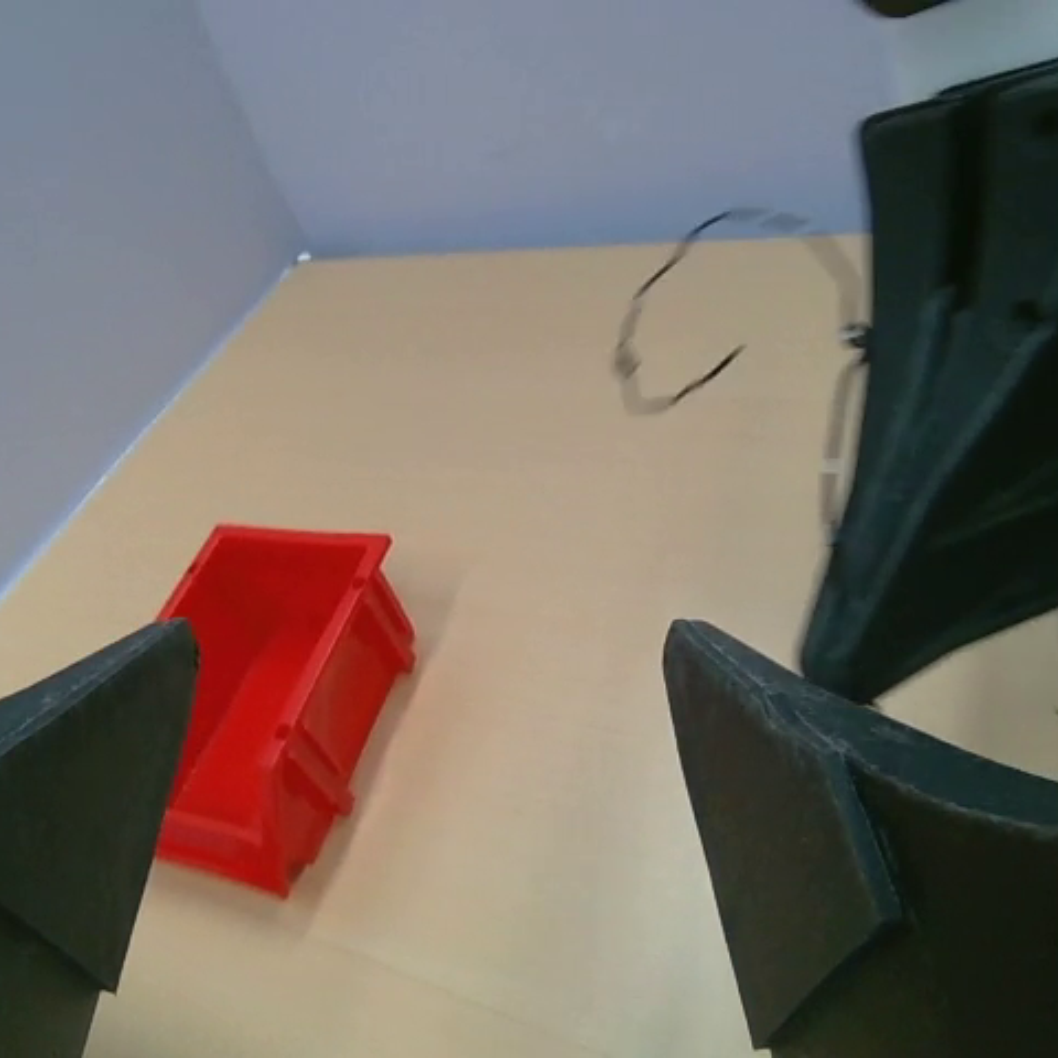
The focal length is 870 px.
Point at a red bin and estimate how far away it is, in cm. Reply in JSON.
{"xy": [303, 627], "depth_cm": 53.2}
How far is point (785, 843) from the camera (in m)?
0.098
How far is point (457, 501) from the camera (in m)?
0.581
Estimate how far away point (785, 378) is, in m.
0.570
